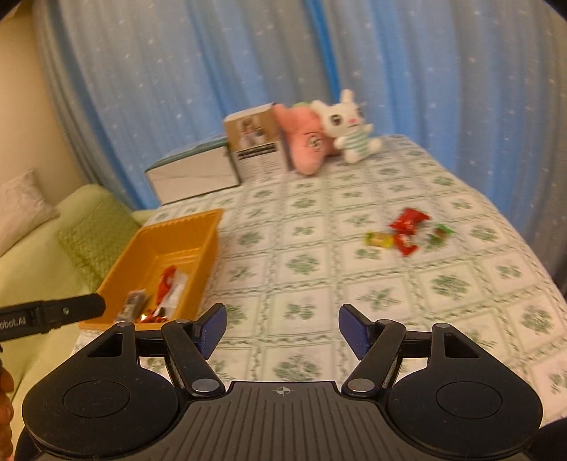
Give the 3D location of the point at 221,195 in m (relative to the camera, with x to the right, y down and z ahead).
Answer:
(-0.162, -0.135, 0.689)

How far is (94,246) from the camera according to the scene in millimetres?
1067

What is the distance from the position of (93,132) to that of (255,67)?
1035mm

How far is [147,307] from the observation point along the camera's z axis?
0.41 m

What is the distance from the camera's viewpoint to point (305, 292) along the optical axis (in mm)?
359

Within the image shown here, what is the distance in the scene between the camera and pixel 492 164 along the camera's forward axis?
69.1cm

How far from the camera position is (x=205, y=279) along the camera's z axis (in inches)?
16.29

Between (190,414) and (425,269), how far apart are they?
13.93 inches

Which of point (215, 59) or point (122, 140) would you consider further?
point (122, 140)

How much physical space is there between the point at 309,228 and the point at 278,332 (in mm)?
213

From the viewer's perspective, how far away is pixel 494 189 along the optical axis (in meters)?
0.76

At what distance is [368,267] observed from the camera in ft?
1.18

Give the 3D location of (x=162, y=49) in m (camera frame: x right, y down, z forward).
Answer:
(-0.477, -0.781, 0.761)

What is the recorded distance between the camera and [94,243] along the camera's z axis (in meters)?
1.07

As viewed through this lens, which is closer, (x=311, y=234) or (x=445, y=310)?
(x=445, y=310)

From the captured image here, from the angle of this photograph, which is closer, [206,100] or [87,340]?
[87,340]

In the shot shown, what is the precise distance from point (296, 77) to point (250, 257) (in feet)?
2.02

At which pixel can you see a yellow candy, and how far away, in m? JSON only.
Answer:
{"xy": [379, 239], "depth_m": 0.387}
